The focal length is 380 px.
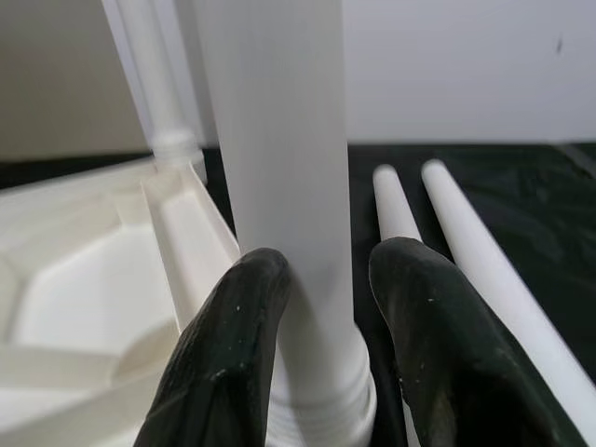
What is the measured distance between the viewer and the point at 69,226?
1.126 ft

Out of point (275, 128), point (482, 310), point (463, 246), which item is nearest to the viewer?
point (482, 310)

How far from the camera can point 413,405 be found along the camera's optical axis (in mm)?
69

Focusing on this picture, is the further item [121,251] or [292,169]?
[121,251]

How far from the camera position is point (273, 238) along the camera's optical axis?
0.103 meters

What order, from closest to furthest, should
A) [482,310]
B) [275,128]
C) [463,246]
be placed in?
[482,310]
[275,128]
[463,246]

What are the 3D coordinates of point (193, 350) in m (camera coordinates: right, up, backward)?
(-0.017, -0.022, -0.062)

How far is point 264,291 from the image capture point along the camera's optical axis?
0.074 m

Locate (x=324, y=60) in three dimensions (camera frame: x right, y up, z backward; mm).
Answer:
(6, 37, -88)

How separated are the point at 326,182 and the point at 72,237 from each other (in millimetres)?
323

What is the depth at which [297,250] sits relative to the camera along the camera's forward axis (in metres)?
0.102

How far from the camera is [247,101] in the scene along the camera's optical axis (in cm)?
9.0

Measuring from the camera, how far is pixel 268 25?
0.270 feet

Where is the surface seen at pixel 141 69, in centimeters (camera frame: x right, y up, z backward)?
(-18.1, 17.2, -43.9)

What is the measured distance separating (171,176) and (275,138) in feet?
1.086

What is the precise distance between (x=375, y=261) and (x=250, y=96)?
0.164ft

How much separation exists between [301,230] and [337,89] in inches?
1.44

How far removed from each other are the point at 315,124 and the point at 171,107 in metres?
0.399

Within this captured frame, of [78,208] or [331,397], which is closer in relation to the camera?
[331,397]

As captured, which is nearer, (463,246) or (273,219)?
(273,219)

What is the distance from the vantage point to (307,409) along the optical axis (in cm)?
11.7

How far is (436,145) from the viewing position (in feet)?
1.525

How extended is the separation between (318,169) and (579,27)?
43.1 centimetres
